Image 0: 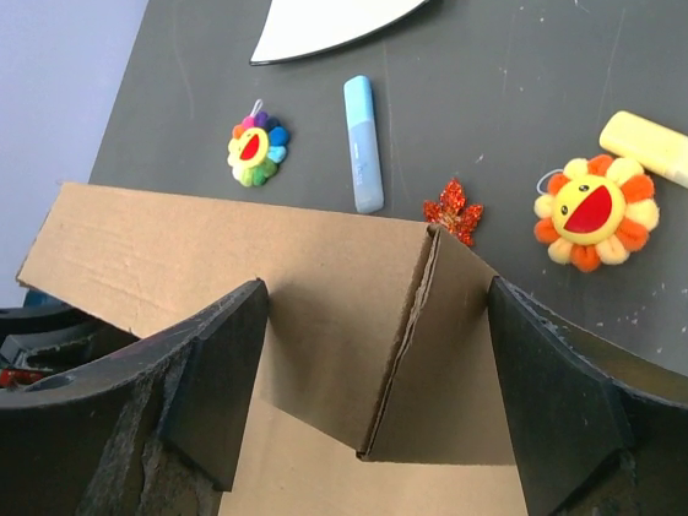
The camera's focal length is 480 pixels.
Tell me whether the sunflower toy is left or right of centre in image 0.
right
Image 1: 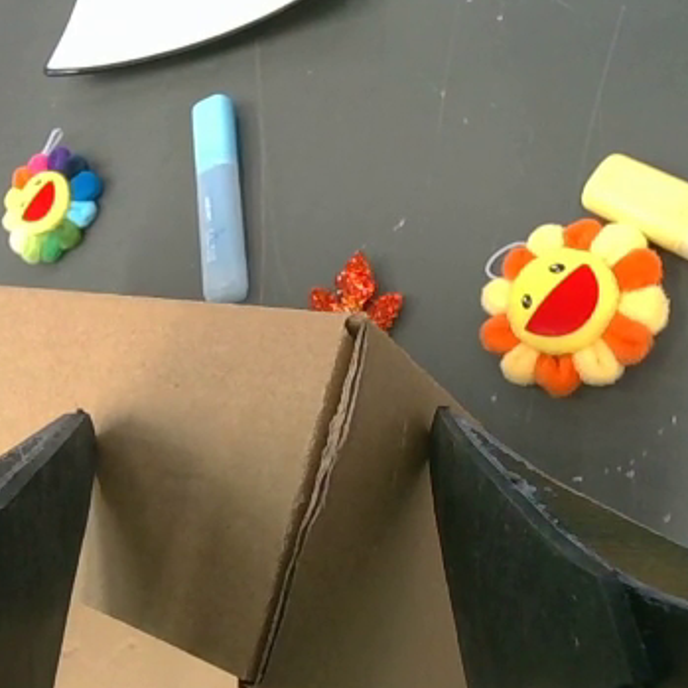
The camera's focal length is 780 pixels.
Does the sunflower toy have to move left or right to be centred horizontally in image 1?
left
